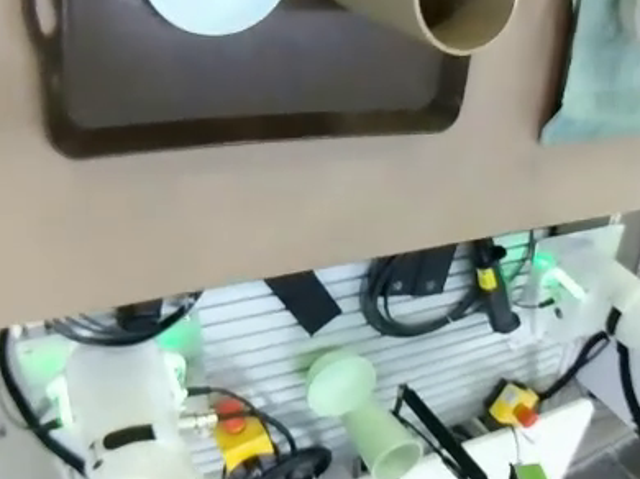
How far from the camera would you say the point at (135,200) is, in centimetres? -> 51.4
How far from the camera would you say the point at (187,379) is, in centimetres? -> 78.5
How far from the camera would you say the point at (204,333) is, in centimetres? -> 78.4
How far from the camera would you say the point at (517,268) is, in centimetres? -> 99.3
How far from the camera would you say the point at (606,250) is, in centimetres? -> 106.2
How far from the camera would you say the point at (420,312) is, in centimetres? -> 94.3
